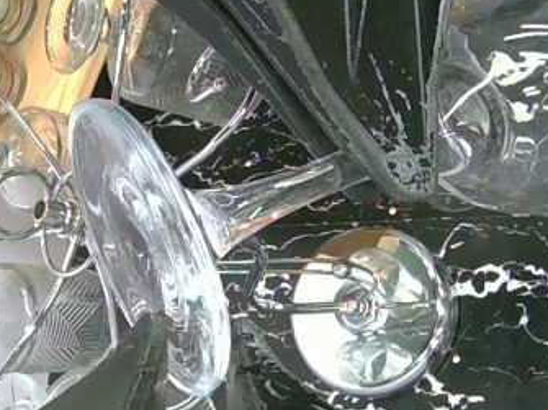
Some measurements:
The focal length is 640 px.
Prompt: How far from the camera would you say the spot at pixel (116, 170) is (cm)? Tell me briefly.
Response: 15.1 cm from the camera.

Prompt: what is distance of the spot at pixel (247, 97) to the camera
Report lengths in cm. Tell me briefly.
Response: It's roughly 23.9 cm from the lens.

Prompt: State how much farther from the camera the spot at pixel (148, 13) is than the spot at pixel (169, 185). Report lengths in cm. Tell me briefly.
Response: Approximately 18.0 cm.

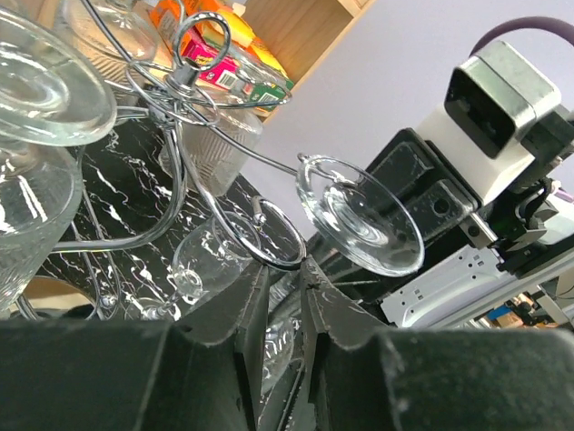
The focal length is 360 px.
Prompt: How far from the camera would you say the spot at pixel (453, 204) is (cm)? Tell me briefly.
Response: 17.8 cm from the camera.

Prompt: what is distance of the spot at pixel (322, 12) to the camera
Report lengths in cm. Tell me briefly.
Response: It's roughly 58.1 cm from the lens.

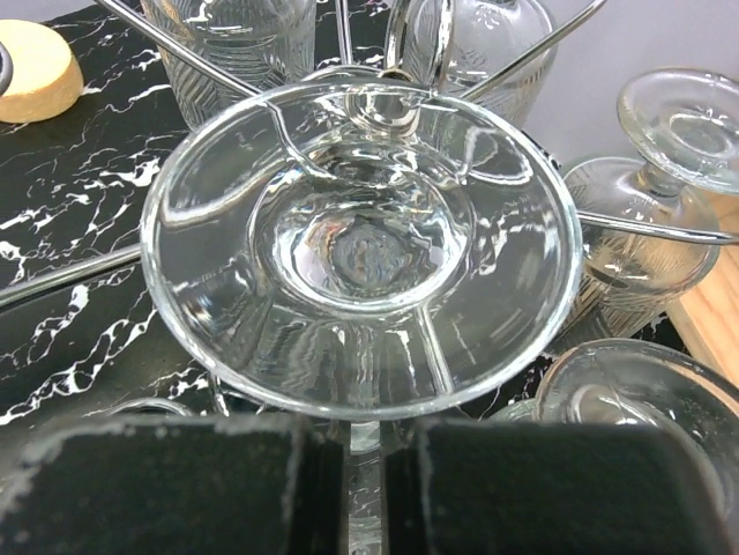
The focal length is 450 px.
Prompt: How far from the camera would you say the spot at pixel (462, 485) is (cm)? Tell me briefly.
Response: 3.7 cm from the camera.

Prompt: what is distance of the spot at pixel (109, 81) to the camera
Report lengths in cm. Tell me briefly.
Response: It's roughly 50.0 cm from the lens.

